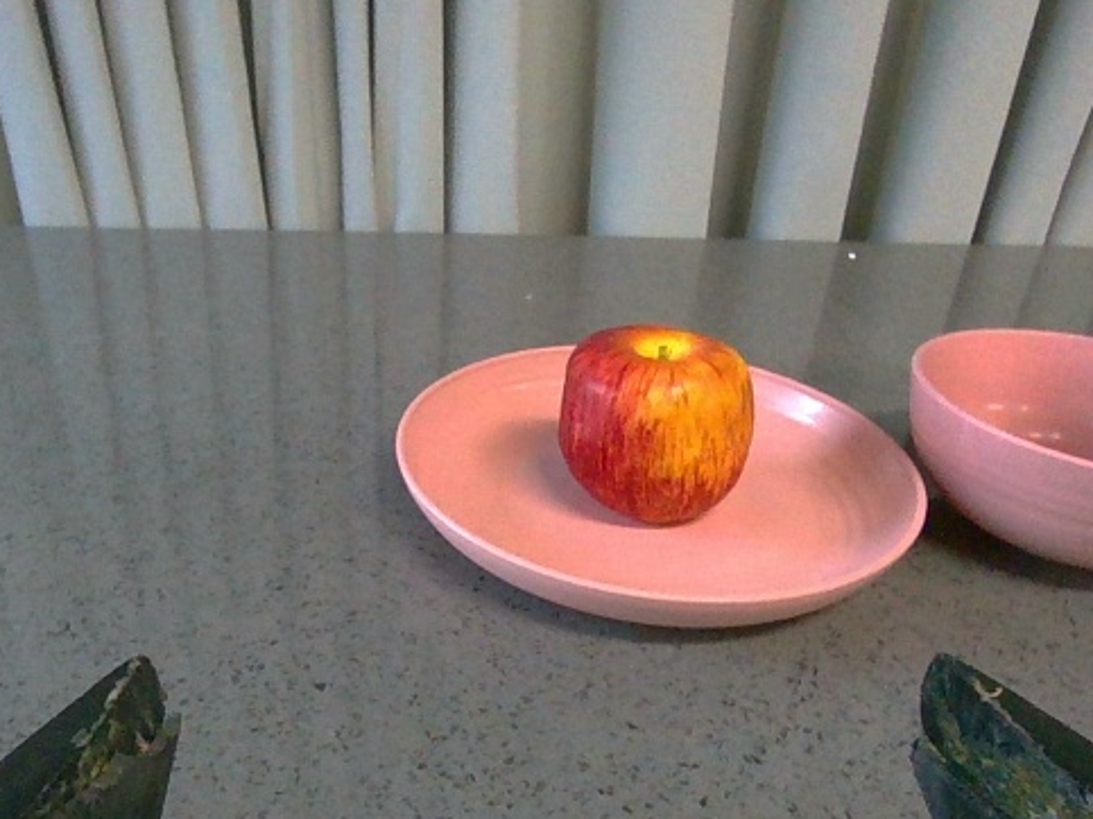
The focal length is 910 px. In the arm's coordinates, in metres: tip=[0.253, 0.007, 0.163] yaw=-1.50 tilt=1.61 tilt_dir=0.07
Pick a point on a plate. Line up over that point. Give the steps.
Plate: pixel (492, 489)
Spot straight below the gripper: below the image
Gap right in the image ≈ 0.012 m
Gap up in the image ≈ 0.229 m
Image right, in the arm's axes = (cos(yaw), sin(yaw)) = (cos(-1.50), sin(-1.50)) = (0.071, -0.997)
Image up, in the arm's axes = (-sin(yaw), cos(yaw)) = (0.997, 0.071)
Move = gap right × image right + gap up × image up = 0.012 × (0.071, -0.997) + 0.229 × (0.997, 0.071) = (0.229, 0.004) m
New position = tip + move = (0.253, 0.007) + (0.229, 0.004) = (0.482, 0.011) m
Length of the move = √(0.229² + 0.004²) = 0.229 m
Lined up before the move (within 0.02 m)? 0.229 ≥ 0.02, so no
